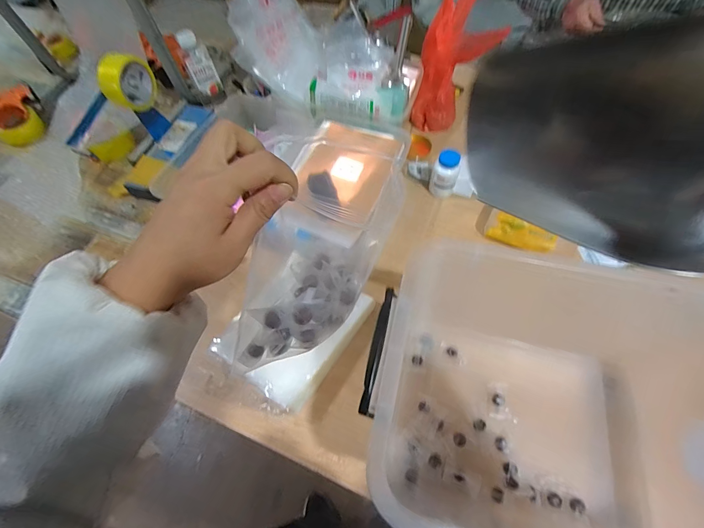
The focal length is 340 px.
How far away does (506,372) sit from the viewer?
58.6 cm

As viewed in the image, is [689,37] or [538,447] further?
[538,447]

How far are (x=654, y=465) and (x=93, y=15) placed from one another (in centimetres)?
152.2

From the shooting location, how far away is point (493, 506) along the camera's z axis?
0.483 metres

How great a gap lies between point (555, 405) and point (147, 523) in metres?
1.246

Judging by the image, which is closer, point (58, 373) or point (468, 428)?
point (58, 373)

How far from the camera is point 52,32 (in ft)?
3.644

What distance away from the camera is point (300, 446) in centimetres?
57.4

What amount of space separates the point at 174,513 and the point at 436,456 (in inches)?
41.25

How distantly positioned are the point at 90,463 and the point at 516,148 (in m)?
0.324

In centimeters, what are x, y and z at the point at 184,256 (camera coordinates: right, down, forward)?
(-9.9, -0.5, 20.1)

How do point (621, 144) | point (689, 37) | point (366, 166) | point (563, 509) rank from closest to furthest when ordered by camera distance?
point (689, 37), point (621, 144), point (563, 509), point (366, 166)

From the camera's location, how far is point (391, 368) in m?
0.377

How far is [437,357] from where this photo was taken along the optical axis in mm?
592

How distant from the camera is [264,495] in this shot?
1132 mm

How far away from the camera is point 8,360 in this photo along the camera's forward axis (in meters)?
0.187

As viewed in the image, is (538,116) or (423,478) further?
(423,478)

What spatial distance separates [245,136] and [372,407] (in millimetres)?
288

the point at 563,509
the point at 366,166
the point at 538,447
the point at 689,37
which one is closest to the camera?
the point at 689,37

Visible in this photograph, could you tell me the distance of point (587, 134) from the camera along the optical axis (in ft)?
0.591

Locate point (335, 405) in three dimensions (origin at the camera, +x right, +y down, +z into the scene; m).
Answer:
(-0.029, 0.247, 0.591)

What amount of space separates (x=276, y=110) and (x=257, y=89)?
66 mm

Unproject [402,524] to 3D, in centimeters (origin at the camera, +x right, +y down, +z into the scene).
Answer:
(4.6, 23.4, 30.4)
